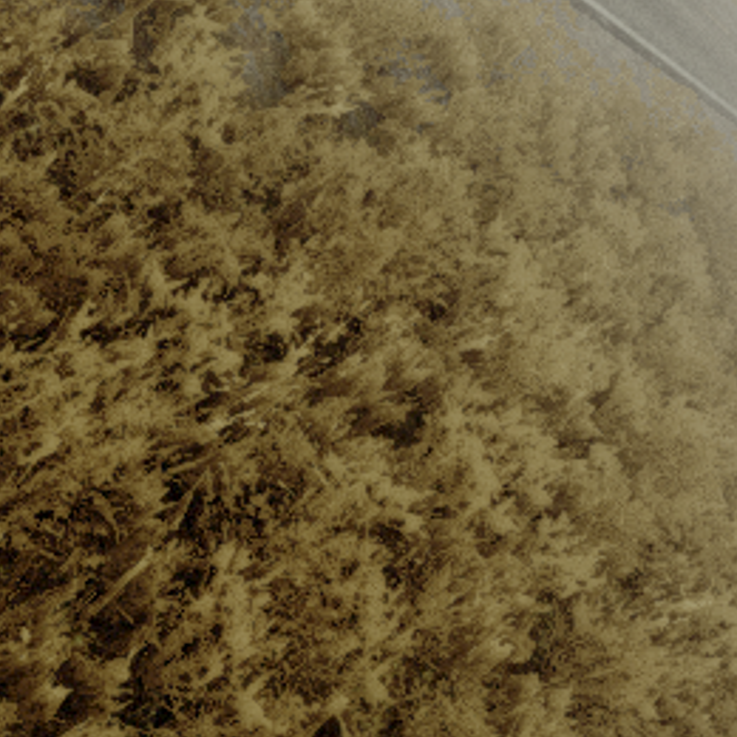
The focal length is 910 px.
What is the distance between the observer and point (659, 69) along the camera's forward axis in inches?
508

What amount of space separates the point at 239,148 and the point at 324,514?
2.04 m

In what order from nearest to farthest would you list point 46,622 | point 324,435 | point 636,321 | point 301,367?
point 46,622, point 324,435, point 301,367, point 636,321

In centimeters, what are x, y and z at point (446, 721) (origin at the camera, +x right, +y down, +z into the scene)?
(38, 143, 429)

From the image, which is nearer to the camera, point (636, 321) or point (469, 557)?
point (469, 557)

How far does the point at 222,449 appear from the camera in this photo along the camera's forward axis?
3994 mm

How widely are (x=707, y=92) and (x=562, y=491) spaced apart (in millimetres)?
11709

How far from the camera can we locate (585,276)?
6310 mm

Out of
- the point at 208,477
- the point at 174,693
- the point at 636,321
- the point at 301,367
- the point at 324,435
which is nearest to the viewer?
the point at 174,693

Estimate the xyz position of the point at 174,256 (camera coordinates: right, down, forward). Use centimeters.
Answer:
(-89, -56, 446)

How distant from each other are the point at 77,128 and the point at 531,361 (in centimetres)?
285

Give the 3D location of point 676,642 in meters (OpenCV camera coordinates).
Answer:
(2.09, 1.76, 6.37)

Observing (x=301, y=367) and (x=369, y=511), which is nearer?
(x=369, y=511)

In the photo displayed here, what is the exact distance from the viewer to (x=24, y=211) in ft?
13.4

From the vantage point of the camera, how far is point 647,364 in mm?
7658

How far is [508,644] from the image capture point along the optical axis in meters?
4.52

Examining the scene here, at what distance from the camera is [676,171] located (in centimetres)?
947

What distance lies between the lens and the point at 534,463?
16.9 ft

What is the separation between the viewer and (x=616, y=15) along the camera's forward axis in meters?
12.4

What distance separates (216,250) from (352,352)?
112 cm

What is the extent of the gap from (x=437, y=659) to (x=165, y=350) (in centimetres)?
200

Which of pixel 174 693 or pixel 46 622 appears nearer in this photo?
pixel 46 622

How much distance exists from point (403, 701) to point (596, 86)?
8164mm
